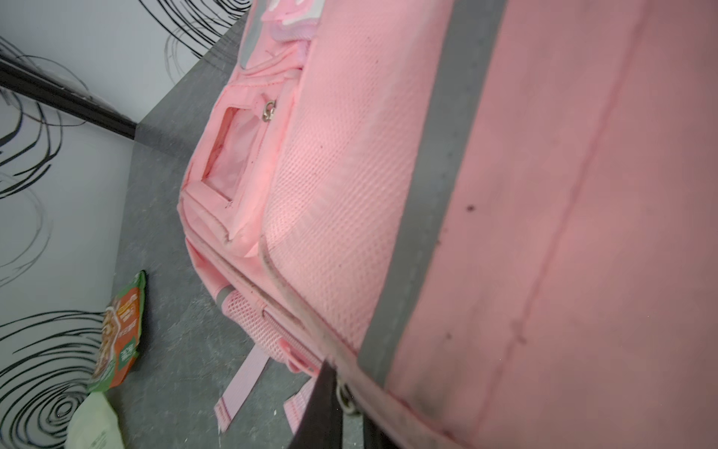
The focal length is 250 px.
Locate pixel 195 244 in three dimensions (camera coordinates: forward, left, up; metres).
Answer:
(0.231, 0.143, -0.018)

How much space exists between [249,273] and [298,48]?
0.136m

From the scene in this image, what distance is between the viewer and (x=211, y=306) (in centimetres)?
29.8

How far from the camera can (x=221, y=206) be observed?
0.624 ft

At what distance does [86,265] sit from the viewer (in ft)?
1.614

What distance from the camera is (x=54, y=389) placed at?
42.0 cm

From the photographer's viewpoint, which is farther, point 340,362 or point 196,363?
point 196,363

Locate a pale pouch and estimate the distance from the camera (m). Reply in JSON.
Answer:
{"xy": [95, 424], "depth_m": 0.346}

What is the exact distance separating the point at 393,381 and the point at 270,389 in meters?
0.204

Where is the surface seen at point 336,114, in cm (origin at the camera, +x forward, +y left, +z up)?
(10.4, 0.6, 4.2)

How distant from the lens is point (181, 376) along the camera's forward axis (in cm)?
30.0

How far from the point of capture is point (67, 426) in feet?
1.376

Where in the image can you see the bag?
(544, 195)

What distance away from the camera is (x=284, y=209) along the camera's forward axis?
0.110 meters

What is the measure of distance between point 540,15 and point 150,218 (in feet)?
1.801

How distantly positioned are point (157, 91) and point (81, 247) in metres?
0.345

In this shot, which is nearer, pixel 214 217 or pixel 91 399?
pixel 214 217

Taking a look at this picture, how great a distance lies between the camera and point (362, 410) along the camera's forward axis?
0.219 ft

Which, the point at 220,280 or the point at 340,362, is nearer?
the point at 340,362
